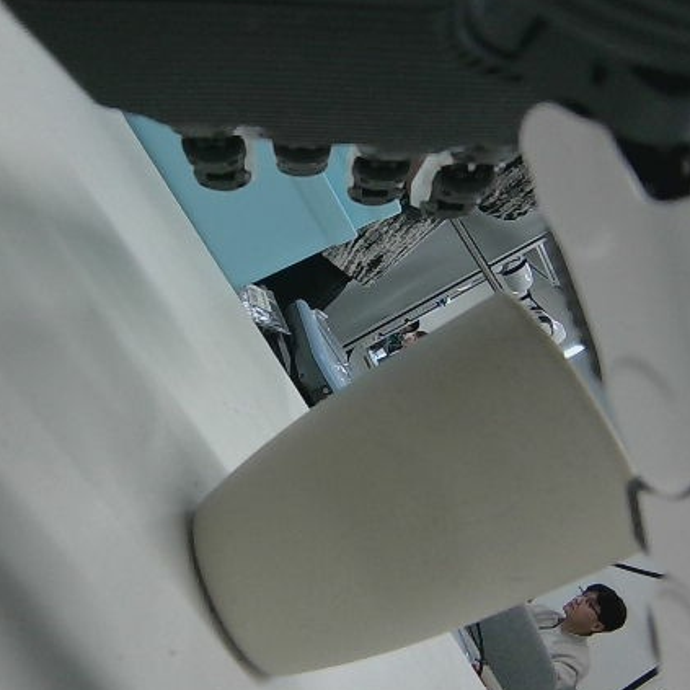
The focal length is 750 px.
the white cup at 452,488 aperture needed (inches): 2.6
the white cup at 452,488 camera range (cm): 17.4
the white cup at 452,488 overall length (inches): 4.2
